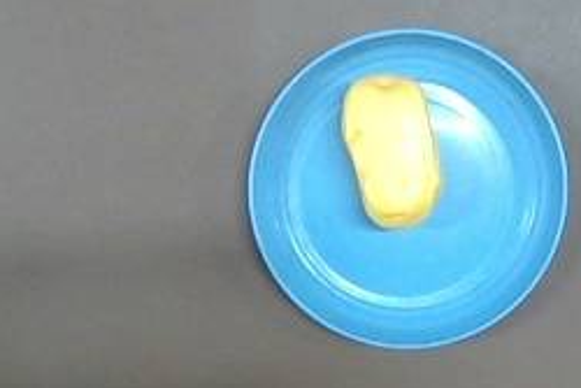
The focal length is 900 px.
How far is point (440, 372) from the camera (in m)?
0.600
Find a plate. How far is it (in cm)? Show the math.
Position in the image: (428, 284)
Edges: (249, 189), (568, 189)
Size in pixels = 568 - 249 = 319 px
True size ~ 19.8 cm
Depth = focal length * true size / size in pixels = 900 * 19.8 / 319 = 55.9 cm
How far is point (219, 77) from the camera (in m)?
0.571
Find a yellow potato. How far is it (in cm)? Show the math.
Position in the image: (389, 126)
Edges: (374, 75), (410, 226)
Size in pixels = sqrt((410 - 374)**2 + (226 - 75)**2) = 155 px
True size ~ 9.1 cm
Depth = focal length * true size / size in pixels = 900 * 9.1 / 155 = 52.8 cm
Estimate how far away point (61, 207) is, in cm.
58.9
